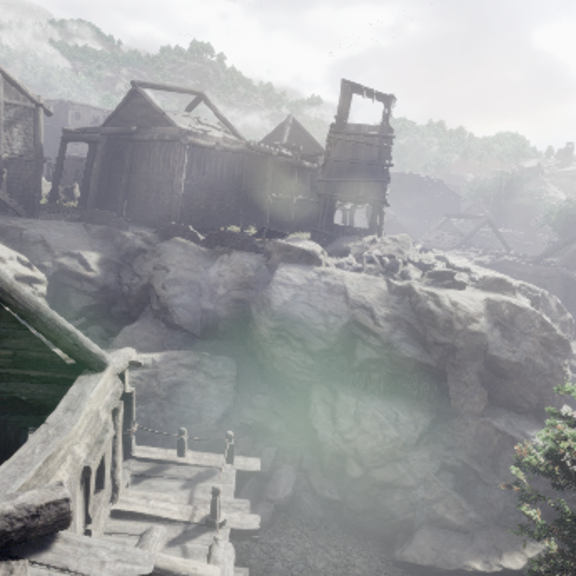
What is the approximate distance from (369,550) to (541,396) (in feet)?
25.7

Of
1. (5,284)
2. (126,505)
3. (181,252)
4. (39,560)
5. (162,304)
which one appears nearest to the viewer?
(39,560)

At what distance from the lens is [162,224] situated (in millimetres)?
30249

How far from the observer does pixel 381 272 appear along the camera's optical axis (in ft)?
68.2

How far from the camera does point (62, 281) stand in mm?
25147

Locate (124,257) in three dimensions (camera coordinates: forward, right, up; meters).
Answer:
(27.19, -8.31, 1.62)

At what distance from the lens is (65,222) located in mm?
27265

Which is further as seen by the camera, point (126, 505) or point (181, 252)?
point (181, 252)

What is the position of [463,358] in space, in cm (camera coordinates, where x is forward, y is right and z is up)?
(1740, 564, -218)

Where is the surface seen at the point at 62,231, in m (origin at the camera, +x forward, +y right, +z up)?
(26.48, -11.19, 2.91)

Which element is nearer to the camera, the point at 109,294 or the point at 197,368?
the point at 197,368

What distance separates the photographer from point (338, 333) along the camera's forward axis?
18398 millimetres

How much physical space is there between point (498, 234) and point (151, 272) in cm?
3575

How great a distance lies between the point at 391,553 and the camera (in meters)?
15.2

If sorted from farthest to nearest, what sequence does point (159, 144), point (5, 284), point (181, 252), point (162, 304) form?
point (159, 144)
point (181, 252)
point (162, 304)
point (5, 284)

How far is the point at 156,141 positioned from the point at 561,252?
42.8 m

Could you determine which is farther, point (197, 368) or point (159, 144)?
point (159, 144)

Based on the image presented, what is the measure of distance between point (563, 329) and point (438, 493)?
12970 mm

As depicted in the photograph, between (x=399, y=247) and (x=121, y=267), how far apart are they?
13.8m

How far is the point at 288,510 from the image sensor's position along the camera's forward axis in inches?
633

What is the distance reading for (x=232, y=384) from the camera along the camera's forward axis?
62.7 ft

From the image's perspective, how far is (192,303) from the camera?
2318cm

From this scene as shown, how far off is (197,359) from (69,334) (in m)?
9.48
